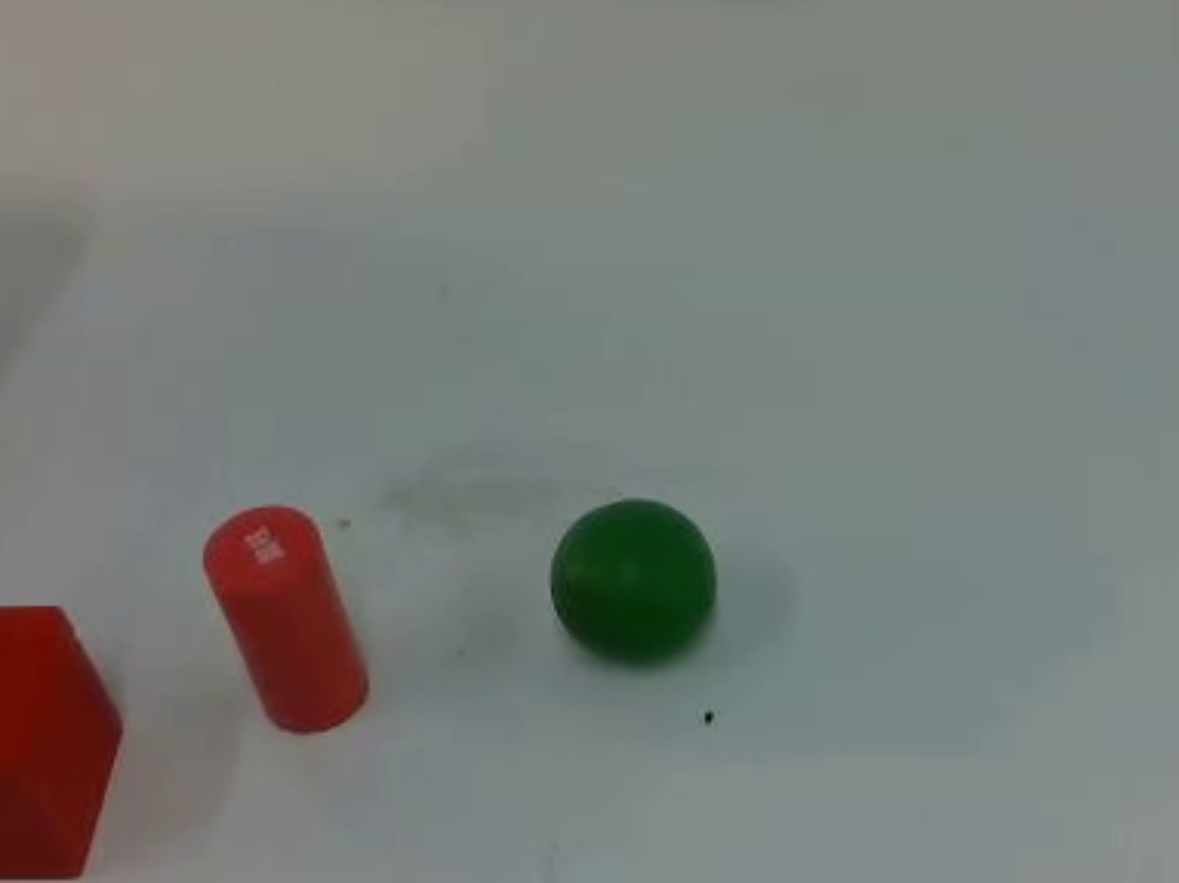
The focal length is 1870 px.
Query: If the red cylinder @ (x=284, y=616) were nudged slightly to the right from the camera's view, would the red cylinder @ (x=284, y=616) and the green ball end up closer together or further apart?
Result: closer together
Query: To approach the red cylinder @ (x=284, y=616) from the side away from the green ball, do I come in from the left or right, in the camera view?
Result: left
